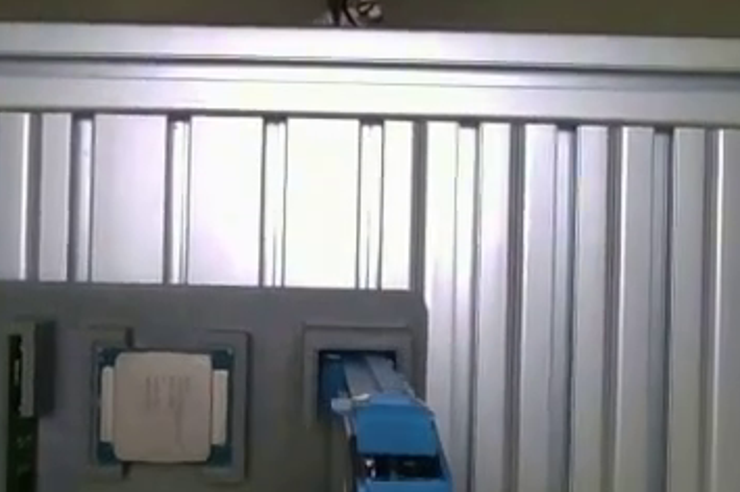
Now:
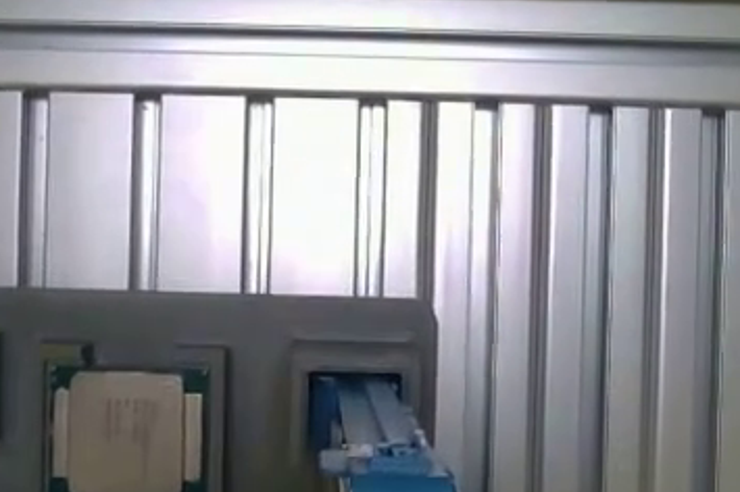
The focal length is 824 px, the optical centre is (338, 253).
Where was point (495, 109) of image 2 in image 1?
[477, 128]
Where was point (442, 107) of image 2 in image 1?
[431, 126]
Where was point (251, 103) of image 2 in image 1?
[267, 122]
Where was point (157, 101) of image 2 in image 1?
[186, 121]
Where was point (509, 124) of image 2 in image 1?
[489, 140]
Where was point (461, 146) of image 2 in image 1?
[449, 160]
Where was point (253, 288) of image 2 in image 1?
[269, 281]
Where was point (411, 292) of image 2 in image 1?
[405, 285]
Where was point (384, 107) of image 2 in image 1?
[382, 126]
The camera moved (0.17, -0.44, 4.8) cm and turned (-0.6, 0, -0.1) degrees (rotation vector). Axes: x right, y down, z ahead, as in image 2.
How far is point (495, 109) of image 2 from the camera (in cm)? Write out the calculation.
Same point in image 1: (477, 128)
Lens distortion: small
With the camera's turn undone = (477, 128) rotated by (0.6, 0, 0.1) degrees = (477, 119)
Shift in x = 477 − 495 = -18 px
Pixels from centre = 477 − 338 = 139 px
Depth = (focal length × move right − pixels from centre × move ahead) ÷ shift = (824 × 0.17 − 139 × 4.8) ÷ (-18) = (140.08 − 667.2) ÷ (-18) = -527.12 ÷ (-18) = 29.3 cm
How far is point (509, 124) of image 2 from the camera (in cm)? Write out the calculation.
Same point in image 1: (489, 140)
Lens distortion: small
With the camera's turn undone = (489, 140) rotated by (0.6, 0, 0.1) degrees = (489, 131)
Shift in x = 489 − 509 = -20 px
Pixels from centre = 489 − 338 = 151 px
Depth = (focal length × move right − pixels from centre × move ahead) ÷ shift = (824 × 0.17 − 151 × 4.8) ÷ (-20) = (140.08 − 724.8) ÷ (-20) = -584.72 ÷ (-20) = 29.2 cm
